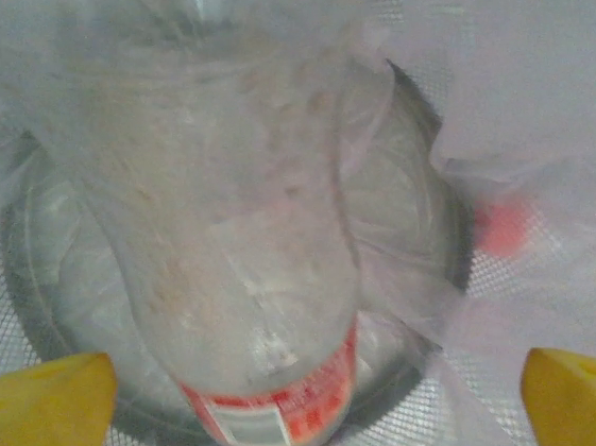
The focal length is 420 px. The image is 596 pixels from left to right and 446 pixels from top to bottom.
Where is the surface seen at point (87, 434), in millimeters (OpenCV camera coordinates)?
(-43, 43, 85)

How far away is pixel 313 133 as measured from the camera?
0.197 meters

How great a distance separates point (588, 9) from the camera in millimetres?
192

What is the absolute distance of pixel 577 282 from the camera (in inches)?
8.41

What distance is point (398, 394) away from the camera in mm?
223

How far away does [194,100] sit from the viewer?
181mm

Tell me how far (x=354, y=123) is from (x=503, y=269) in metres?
0.107

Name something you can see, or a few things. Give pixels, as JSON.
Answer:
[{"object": "red-labelled bottle", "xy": [240, 281]}]

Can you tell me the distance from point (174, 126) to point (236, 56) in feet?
0.144

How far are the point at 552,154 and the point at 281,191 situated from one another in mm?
138

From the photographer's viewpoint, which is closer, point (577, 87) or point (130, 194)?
point (130, 194)

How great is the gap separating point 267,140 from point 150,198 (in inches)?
2.21

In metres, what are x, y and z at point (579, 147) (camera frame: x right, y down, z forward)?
(0.141, -0.038, 0.203)

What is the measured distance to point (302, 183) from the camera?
19.3 centimetres

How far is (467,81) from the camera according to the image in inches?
7.77

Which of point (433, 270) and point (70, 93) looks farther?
point (433, 270)

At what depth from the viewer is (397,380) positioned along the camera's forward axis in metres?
0.222
